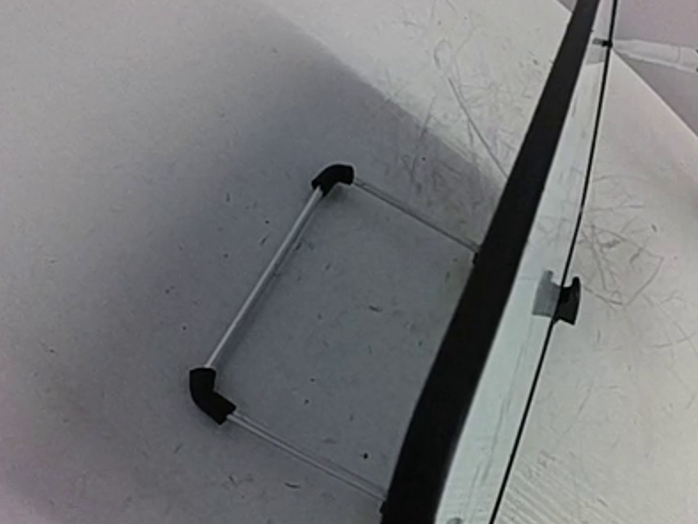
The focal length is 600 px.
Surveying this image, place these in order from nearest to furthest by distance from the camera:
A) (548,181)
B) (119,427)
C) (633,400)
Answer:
(548,181) → (119,427) → (633,400)

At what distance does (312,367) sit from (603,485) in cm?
18.7

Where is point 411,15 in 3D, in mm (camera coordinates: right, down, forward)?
(48, -200, 459)

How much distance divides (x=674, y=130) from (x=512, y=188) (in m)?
0.60

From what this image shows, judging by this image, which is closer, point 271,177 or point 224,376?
point 224,376

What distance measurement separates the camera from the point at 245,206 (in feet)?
1.01

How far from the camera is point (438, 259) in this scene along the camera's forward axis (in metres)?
0.34

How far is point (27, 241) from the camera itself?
9.92 inches

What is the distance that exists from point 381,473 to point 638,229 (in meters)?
0.31

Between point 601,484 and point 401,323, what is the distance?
0.15 meters

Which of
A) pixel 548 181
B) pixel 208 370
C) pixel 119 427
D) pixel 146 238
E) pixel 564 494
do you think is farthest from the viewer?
pixel 564 494

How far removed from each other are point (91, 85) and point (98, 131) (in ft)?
0.11

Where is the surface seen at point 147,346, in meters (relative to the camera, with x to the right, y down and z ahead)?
(-0.089, 0.036, 0.254)

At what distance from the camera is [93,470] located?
0.718 ft

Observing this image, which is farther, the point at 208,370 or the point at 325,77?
the point at 325,77

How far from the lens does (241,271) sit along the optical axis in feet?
0.95

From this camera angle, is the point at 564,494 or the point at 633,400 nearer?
the point at 564,494

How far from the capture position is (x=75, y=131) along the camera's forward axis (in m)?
0.29

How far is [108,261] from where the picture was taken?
264mm

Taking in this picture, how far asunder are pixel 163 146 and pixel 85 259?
78 millimetres

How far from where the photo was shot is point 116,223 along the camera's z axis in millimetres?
275

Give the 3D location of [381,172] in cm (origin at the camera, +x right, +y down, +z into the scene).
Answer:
(1.9, -5.4, 36.0)

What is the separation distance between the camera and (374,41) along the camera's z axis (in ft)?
1.38
